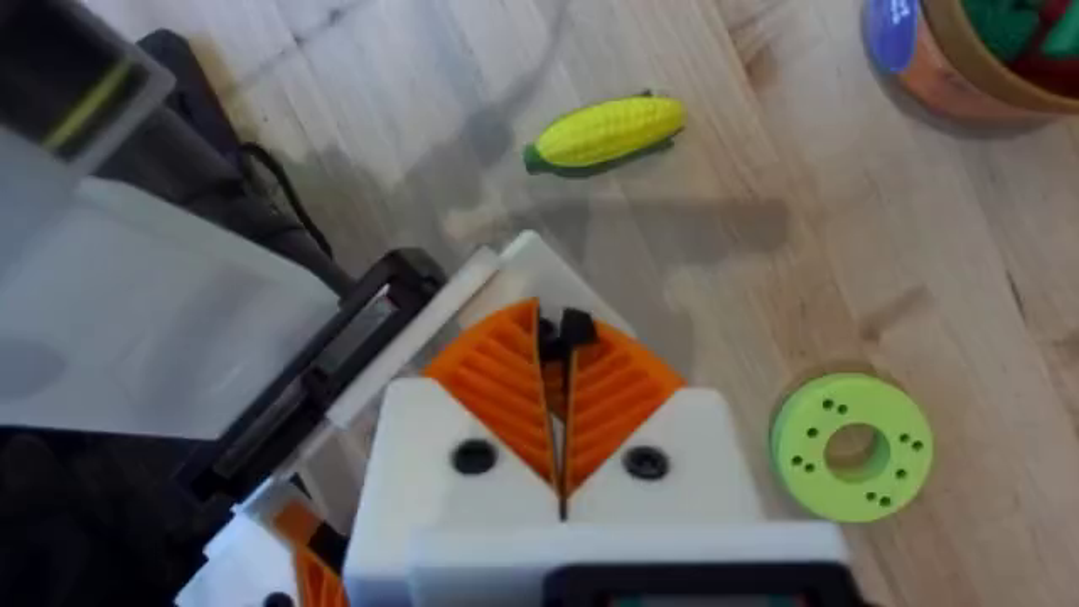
Question: Of the orange-brown bucket and the yellow corn vegetable, which lies nearer to the camera?
Answer: the orange-brown bucket

Question: Give your best guess for how wide the yellow corn vegetable is.
Answer: about 3.6cm

Question: I want to know how far the holder is from the camera.
Answer: about 19.7cm

Question: Estimate how far from the lens the screw is.
Answer: about 18.0cm

Question: how far between the yellow corn vegetable near column 609, row 130 and the screw near column 575, row 329
Answer: about 18.4cm

